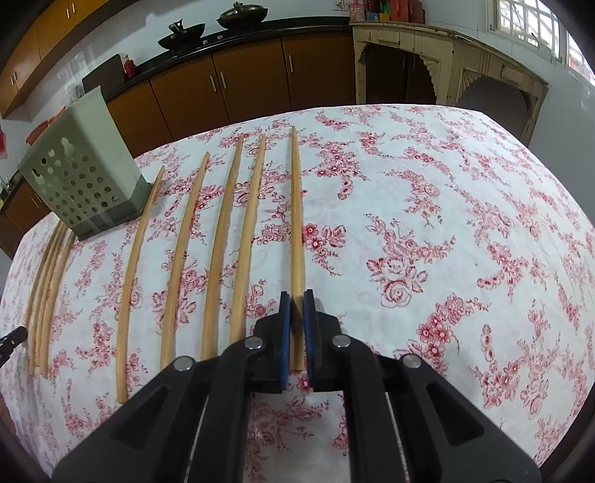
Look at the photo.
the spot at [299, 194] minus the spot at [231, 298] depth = 49 millimetres
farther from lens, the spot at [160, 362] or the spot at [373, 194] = the spot at [373, 194]
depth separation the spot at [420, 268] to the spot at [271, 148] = 108 millimetres
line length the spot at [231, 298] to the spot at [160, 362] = 68 millimetres
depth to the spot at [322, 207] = 178 millimetres
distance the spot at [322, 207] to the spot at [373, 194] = 45 millimetres
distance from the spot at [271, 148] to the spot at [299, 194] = 92 millimetres
